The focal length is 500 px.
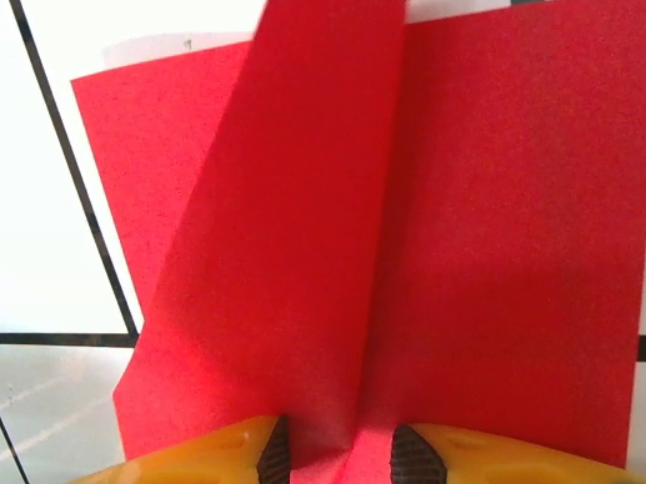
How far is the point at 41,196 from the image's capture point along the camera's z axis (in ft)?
0.409

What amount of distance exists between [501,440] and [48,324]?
12.7 centimetres

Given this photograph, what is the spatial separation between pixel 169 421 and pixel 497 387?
0.243ft

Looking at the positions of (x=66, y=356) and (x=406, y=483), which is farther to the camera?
(x=66, y=356)

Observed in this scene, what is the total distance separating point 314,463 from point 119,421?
0.055 metres

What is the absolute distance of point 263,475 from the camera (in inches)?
2.82

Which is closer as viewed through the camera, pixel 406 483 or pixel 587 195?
pixel 587 195

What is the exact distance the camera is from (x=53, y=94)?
0.110 metres

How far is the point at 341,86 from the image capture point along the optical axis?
0.230ft

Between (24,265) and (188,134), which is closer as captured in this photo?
(188,134)

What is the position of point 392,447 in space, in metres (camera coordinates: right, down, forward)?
(0.012, 0.036, 0.085)

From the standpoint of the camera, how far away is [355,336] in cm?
8.2

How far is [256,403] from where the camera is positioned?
96mm

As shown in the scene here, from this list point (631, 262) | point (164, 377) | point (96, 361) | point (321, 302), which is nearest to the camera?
point (631, 262)

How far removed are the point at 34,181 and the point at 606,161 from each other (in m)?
0.125

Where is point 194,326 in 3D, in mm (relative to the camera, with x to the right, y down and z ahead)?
(-25, 17, 98)

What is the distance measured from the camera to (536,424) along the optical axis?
2.89 inches

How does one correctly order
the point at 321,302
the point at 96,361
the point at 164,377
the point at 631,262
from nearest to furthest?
the point at 631,262, the point at 321,302, the point at 164,377, the point at 96,361

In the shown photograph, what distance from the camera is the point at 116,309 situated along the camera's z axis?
0.404 ft

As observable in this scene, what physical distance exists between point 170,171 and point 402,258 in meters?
0.050

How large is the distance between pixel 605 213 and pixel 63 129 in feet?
0.357

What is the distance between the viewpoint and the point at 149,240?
107 mm

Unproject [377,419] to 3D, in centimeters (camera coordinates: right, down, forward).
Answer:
(1.0, 3.2, 8.7)
